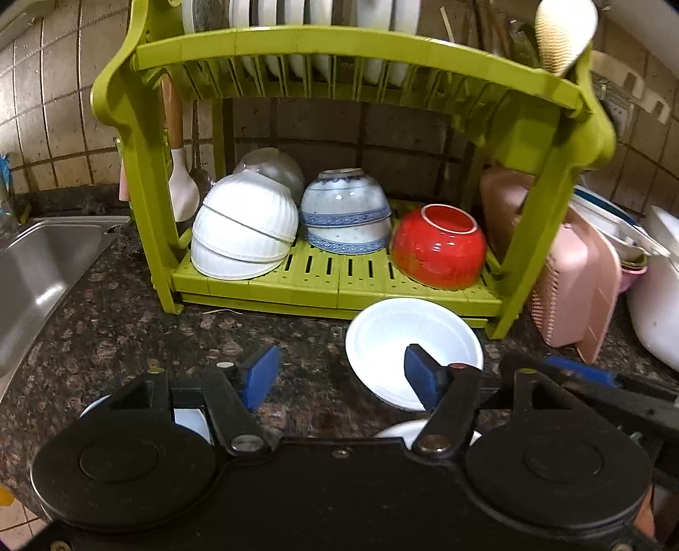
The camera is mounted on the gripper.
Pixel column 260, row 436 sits 61 millimeters from the camera.
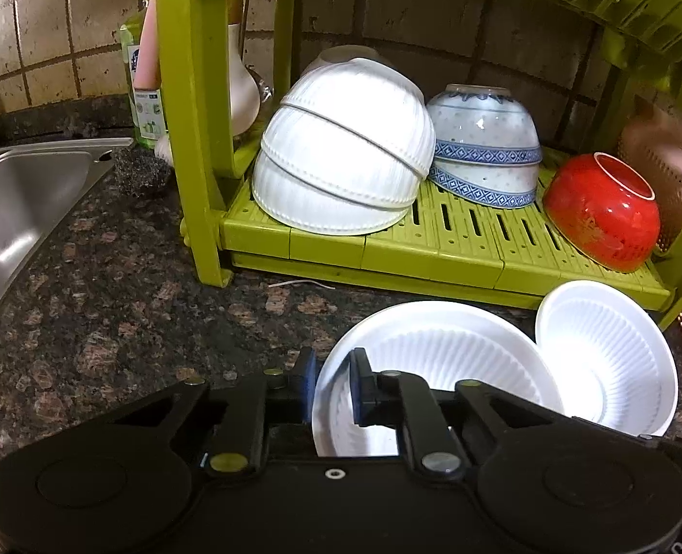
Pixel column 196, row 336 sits 236 millimeters from the camera.
